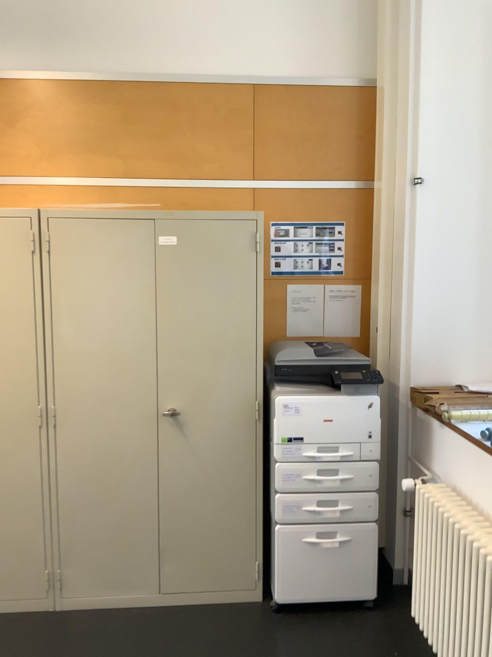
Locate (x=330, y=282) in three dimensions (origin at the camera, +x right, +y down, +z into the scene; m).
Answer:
(0.49, -0.22, 3.11)

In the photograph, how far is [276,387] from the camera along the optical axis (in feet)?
8.41

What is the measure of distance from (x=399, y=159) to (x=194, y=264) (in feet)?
3.75

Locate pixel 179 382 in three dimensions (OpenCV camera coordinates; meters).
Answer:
(-0.31, 0.29, 2.59)

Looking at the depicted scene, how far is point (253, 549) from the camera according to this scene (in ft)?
8.84

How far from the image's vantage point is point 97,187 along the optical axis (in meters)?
2.96

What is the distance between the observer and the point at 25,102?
9.51ft

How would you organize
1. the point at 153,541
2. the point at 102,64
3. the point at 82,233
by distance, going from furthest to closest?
1. the point at 102,64
2. the point at 153,541
3. the point at 82,233

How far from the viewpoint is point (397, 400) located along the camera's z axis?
2.82m

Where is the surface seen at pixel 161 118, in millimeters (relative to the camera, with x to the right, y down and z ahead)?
(-451, -1096, 2957)

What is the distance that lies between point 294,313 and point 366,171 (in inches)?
34.8

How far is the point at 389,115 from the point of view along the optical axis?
9.09 ft

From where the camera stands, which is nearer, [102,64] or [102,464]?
[102,464]

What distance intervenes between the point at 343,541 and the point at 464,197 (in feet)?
5.81

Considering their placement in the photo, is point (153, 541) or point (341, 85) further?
point (341, 85)

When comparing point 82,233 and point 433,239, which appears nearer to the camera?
point 82,233

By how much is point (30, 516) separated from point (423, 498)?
1.79 metres

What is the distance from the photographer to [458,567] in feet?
6.29

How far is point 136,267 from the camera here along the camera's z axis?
252cm

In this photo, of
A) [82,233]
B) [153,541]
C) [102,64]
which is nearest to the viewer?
[82,233]

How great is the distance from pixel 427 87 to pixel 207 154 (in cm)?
116

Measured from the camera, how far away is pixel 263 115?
3.00 m

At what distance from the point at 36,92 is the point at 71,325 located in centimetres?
132
